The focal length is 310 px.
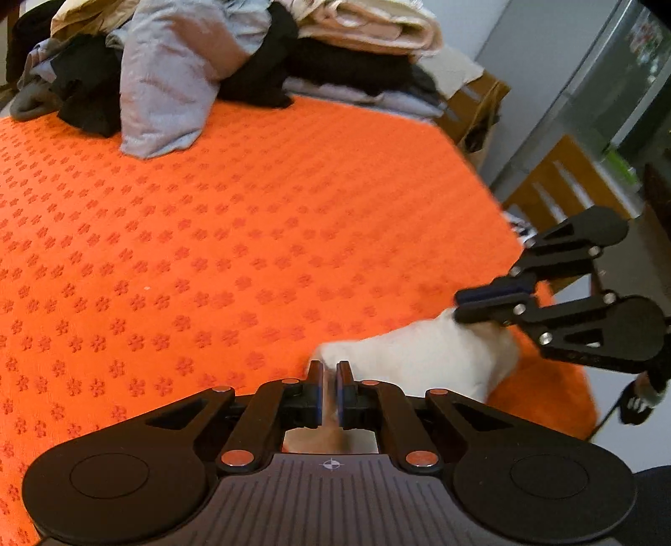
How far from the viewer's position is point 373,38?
0.359m

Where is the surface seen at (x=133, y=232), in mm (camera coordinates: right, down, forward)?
(-158, -43, 211)

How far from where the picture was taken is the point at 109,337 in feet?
0.540

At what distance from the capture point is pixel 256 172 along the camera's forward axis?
0.289 m

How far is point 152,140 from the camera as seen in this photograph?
0.821 ft

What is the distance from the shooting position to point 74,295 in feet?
0.551

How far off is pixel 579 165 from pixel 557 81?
0.368m

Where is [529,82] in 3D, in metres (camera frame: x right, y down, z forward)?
(0.777, -0.795, 0.843)

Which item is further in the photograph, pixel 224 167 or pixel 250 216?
pixel 224 167

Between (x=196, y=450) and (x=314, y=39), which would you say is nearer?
(x=196, y=450)

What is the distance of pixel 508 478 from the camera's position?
1.79 inches

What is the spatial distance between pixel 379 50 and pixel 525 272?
412mm

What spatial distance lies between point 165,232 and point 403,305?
0.203m

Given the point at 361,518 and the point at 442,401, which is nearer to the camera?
the point at 361,518

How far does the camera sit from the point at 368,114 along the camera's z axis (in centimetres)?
45.0

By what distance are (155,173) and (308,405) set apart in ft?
0.870

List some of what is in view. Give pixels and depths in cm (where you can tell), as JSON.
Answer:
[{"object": "cardboard box", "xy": [474, 105], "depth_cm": 85.6}, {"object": "grey fridge", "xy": [607, 84]}]

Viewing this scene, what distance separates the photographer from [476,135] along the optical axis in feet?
2.782
